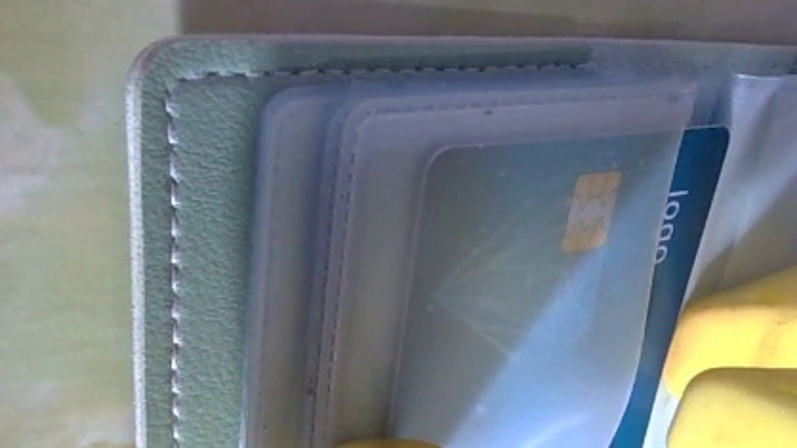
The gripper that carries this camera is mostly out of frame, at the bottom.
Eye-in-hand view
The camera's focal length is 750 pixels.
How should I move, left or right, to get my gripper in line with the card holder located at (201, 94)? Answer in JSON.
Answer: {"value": "left"}
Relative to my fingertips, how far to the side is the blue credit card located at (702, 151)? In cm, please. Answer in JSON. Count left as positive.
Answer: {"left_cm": -4.5}
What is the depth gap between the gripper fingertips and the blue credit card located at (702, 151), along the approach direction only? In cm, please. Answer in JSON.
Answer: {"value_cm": 2.8}
